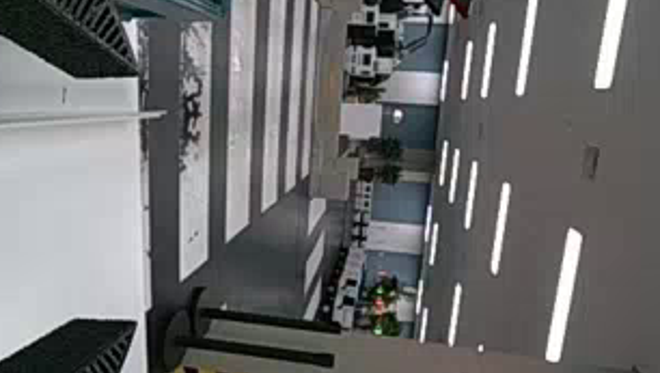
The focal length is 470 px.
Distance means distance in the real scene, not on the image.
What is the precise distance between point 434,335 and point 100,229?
10.890 meters

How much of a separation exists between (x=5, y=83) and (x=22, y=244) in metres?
0.142

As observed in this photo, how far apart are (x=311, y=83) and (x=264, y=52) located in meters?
2.332

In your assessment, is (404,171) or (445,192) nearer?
(445,192)

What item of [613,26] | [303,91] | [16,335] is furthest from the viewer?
[303,91]

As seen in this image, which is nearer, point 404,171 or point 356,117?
point 356,117

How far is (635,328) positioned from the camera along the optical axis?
2.967 metres

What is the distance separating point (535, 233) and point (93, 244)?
200.27 inches

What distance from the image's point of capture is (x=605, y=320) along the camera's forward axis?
3.346 meters

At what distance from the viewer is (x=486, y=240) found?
712.1 centimetres

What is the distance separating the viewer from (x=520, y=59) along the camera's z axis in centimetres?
618.5

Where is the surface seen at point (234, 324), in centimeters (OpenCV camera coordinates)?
(-66.8, 96.0, 319.1)

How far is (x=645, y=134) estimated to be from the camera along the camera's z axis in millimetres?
3121

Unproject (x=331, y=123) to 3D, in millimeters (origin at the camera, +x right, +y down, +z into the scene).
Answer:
(6, -962, 7258)

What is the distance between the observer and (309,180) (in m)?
6.641

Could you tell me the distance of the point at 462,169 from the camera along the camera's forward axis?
376.16 inches

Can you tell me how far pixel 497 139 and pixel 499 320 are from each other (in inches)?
105.91

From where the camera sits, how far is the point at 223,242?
3179mm

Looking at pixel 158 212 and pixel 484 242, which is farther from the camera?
pixel 484 242

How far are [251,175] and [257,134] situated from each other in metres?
0.346

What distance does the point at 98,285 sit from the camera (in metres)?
0.520

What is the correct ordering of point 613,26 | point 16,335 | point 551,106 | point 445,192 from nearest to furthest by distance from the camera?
point 16,335, point 613,26, point 551,106, point 445,192

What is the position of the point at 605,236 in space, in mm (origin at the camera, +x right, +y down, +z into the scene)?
(1996, 364, 3489)
